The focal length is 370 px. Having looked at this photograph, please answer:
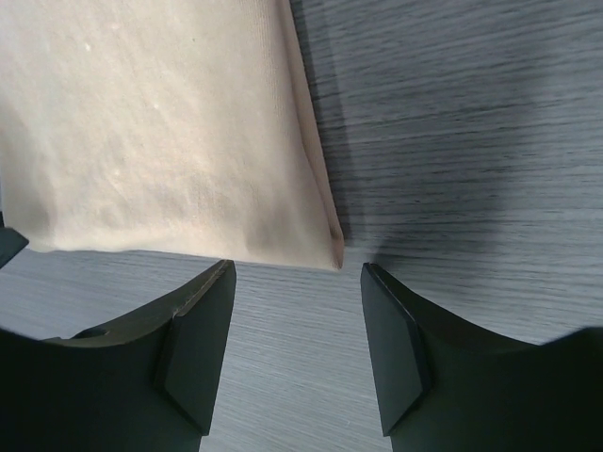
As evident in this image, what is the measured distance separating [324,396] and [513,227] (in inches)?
5.46

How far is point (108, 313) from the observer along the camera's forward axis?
29.3cm

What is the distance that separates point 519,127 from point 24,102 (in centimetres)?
25.6

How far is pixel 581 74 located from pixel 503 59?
0.019 m

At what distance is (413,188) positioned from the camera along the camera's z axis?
131mm

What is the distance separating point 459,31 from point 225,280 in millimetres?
107

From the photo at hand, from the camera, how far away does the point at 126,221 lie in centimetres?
19.5

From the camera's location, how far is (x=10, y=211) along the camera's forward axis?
0.839 feet

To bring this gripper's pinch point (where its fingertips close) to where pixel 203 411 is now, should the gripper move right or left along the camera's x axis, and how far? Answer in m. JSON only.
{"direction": "left", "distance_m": 0.025}

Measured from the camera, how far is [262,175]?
144 millimetres

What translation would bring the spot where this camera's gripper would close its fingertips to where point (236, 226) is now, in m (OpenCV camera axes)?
(-0.026, -0.018, 0.010)

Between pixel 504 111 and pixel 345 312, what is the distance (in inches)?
4.14

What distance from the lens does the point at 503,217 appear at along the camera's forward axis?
120 millimetres

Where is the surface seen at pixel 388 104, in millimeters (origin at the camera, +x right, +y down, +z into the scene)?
(29, -41, 123)

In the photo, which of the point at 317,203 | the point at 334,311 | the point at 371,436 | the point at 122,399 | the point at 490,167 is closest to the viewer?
the point at 122,399

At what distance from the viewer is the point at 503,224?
12.1cm

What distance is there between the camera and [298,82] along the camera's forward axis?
0.128 m

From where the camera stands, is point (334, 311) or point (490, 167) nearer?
point (490, 167)

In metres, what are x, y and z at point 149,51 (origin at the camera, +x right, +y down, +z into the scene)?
(-0.065, -0.074, 0.154)

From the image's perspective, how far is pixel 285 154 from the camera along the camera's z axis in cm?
13.4

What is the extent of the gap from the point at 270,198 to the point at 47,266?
272 mm

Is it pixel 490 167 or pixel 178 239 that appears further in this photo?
pixel 178 239

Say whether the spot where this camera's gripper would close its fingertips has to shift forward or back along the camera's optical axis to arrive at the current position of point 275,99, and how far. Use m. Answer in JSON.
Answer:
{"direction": "back", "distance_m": 0.022}

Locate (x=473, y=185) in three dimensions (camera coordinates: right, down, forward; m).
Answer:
(0.056, -0.013, 0.120)

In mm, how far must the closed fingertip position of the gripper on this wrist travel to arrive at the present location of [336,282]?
26

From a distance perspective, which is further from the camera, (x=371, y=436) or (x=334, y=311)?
(x=371, y=436)

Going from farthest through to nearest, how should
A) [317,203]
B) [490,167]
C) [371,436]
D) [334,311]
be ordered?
[371,436] > [334,311] > [317,203] > [490,167]
